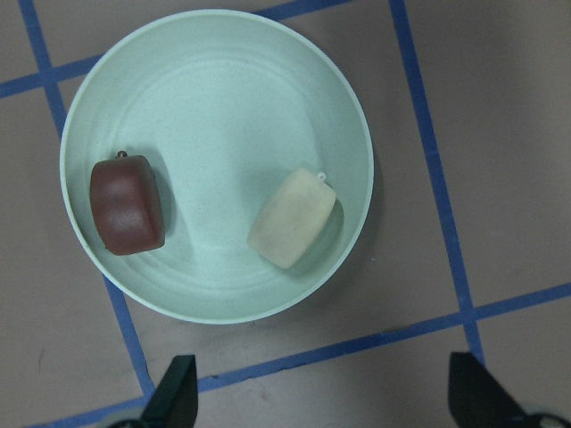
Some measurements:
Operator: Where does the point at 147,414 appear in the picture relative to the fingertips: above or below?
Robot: Below.
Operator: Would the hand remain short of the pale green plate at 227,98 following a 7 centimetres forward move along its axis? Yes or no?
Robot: Yes.
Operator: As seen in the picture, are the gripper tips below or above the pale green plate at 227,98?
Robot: Below.
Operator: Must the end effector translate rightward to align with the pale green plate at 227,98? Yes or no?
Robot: No.
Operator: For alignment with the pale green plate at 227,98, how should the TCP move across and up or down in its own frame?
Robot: Left: 5.3 centimetres, then up: 12.3 centimetres.
